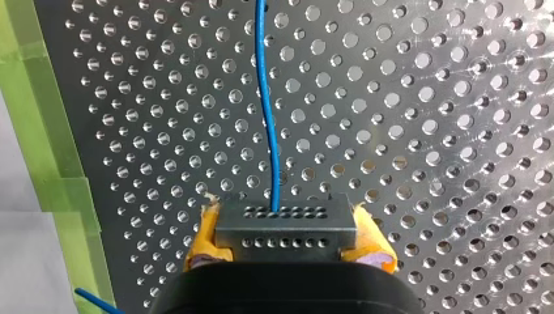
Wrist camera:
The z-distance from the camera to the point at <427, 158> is 24.9 cm.
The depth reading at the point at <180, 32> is 26.4 cm.
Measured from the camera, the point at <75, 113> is 29.5 cm away.
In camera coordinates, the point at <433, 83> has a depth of 23.7 cm.
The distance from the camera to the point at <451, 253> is 26.0 cm.
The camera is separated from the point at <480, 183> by 24.6 cm.
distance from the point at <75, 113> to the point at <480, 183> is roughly 28.6 cm
